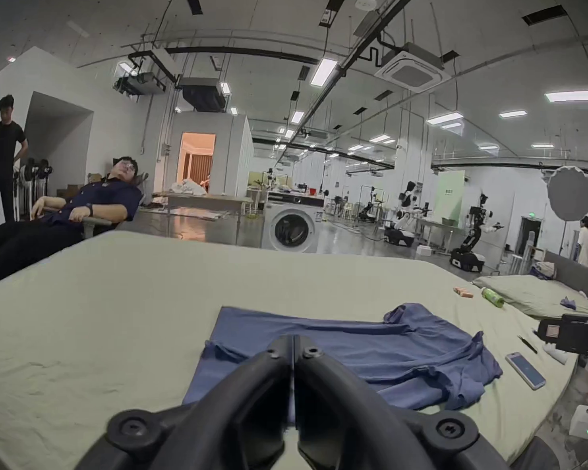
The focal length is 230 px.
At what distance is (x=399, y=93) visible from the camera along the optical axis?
686.0cm

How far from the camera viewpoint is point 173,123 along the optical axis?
599.1 cm

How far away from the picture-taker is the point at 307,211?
7.446 feet

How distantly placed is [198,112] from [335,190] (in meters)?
5.616

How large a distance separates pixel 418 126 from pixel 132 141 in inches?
360.16

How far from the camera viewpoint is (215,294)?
607mm

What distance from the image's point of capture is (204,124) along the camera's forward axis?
245.34 inches

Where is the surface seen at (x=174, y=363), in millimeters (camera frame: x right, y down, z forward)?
(-216, 231, 326)

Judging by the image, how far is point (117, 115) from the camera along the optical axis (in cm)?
412.9

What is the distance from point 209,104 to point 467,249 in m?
7.485

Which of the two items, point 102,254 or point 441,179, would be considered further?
point 441,179

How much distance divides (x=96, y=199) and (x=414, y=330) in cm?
173.8

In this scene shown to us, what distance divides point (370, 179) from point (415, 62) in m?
5.826

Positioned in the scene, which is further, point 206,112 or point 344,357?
point 206,112

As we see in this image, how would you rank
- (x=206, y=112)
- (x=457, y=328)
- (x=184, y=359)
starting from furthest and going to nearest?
(x=206, y=112) → (x=457, y=328) → (x=184, y=359)

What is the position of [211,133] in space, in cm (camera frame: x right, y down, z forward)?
(-258.2, -318.9, 633.7)

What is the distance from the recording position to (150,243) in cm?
91.5

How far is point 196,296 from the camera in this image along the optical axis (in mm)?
571

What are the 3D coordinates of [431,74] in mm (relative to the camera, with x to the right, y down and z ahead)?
(2315, -2720, 2684)

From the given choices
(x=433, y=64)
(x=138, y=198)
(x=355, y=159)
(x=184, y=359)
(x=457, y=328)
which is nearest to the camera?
(x=184, y=359)

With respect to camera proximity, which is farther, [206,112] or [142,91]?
[206,112]

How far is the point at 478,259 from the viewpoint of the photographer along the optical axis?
3.393 meters

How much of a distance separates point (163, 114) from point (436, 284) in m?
7.346
